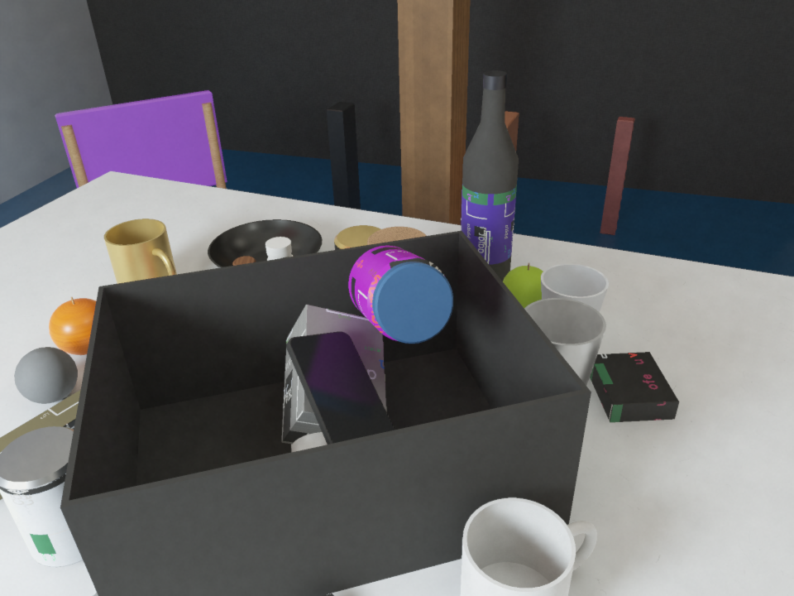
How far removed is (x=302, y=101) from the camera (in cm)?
367.3

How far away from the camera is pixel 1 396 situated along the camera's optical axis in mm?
821

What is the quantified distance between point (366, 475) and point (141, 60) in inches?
153.76

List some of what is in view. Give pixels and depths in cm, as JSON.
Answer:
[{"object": "phone", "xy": [337, 386], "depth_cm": 63.6}, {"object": "mug", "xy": [141, 254], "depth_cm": 94.5}]

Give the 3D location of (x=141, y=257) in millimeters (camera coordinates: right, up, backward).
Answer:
(-356, 57, -947)

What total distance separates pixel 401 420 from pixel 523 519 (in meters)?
0.223

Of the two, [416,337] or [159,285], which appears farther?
[159,285]

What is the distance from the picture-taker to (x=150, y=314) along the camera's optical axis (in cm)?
73.1

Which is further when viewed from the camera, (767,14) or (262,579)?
(767,14)

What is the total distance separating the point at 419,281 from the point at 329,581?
27.0 cm

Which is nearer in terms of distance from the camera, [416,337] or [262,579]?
[262,579]

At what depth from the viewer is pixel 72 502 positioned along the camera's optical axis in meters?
0.463

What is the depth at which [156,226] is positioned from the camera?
1.003 m

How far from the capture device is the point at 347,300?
31.16 inches

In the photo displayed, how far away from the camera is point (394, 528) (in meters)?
0.567

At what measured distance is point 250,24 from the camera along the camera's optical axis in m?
3.533

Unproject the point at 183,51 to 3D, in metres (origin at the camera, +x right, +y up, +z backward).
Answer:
(-1.178, 1.355, -3.735)

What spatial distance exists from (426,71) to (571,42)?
1318mm
